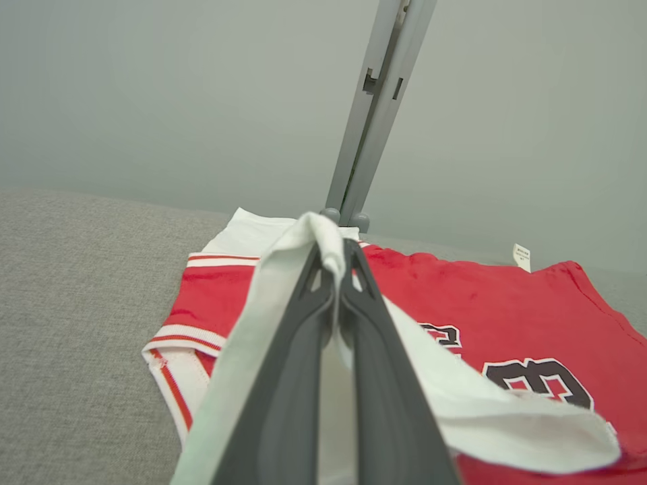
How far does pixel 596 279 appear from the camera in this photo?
414 millimetres

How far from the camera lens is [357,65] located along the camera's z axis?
499mm

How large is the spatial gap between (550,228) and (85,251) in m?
0.882

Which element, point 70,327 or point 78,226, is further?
point 78,226

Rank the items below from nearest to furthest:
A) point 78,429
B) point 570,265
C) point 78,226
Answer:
1. point 78,429
2. point 78,226
3. point 570,265

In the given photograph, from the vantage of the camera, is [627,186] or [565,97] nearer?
[565,97]

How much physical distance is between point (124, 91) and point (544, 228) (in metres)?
0.884

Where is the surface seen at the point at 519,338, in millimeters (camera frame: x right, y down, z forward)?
(158, 77, 262)

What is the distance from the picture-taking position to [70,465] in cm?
13.7

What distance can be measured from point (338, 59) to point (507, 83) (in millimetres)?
300

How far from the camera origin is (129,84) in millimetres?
474

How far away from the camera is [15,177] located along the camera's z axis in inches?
20.82

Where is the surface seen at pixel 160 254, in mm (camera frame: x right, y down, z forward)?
(-127, 10, 255)

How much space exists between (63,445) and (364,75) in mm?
543

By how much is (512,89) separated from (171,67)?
0.561m

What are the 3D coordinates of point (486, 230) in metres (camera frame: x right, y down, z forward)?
(0.370, -0.029, 0.734)

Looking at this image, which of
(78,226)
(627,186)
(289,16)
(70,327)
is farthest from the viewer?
(627,186)

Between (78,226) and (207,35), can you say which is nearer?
(78,226)

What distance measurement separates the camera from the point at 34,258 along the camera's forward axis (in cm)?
22.4

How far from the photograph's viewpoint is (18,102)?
1.528 ft

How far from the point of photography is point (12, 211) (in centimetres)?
26.3

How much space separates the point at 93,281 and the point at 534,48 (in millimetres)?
682

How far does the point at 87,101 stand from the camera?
47.9cm
